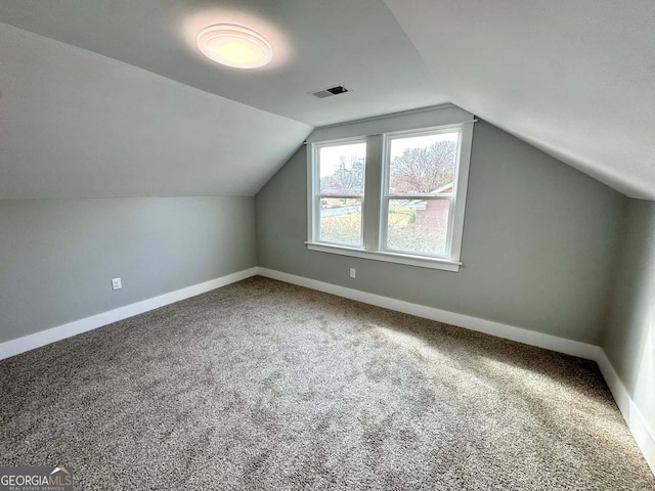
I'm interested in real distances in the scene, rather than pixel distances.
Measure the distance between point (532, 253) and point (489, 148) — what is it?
0.99 meters

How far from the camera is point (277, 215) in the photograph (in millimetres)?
4082

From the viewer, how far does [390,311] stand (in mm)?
3172

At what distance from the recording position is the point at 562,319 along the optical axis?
234cm

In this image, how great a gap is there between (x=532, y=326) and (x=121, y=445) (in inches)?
123

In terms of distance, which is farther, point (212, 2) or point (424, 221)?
point (424, 221)

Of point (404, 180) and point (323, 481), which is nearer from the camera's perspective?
point (323, 481)

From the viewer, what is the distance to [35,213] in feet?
7.68

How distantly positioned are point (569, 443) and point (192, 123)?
11.3 feet

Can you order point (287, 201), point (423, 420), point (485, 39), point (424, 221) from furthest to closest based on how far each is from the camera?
point (287, 201), point (424, 221), point (423, 420), point (485, 39)

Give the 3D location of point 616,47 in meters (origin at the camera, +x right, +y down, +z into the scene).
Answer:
(0.65, -0.44, 0.61)

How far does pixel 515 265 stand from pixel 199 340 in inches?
117

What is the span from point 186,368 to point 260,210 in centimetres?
262

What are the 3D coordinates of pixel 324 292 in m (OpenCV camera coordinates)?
(-0.04, 0.64, 3.77)

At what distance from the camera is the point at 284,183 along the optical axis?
392cm

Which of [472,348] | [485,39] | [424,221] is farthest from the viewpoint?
[424,221]

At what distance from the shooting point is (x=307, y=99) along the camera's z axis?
241 cm

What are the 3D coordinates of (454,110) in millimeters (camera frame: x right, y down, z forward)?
(1175, -1241, 2527)

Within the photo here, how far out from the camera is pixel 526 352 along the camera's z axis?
2.36 metres

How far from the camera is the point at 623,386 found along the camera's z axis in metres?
1.75

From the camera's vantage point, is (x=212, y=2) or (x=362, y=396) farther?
(x=362, y=396)

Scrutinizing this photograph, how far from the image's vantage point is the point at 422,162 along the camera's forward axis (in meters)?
2.85

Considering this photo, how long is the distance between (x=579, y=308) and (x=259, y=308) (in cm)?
304
